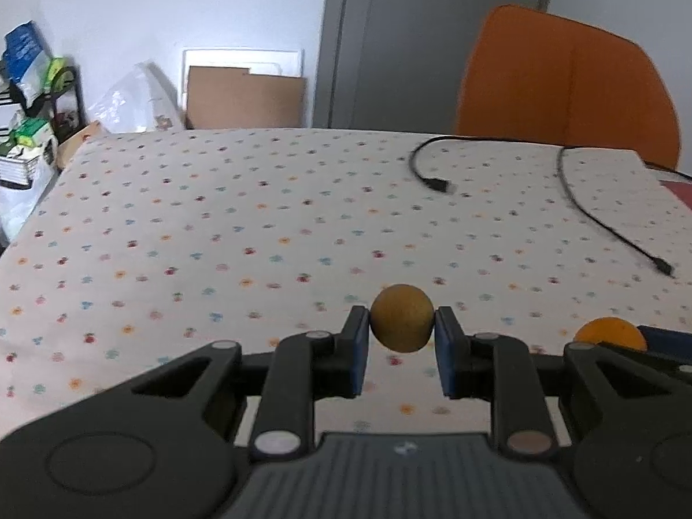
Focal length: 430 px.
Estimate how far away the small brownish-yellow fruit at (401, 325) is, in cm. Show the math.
Real size ≈ 2.3 cm
Edge pixels: (400, 352), (403, 284)
Size in the image = √((403 − 400)² + (352 − 284)²) = 68 px
Distance = focal length × real size ÷ size in the image = 430 × 2.3 ÷ 68 = 14.5 cm
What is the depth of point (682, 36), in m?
0.923
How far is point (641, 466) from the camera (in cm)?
4.9
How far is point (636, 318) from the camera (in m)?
0.277
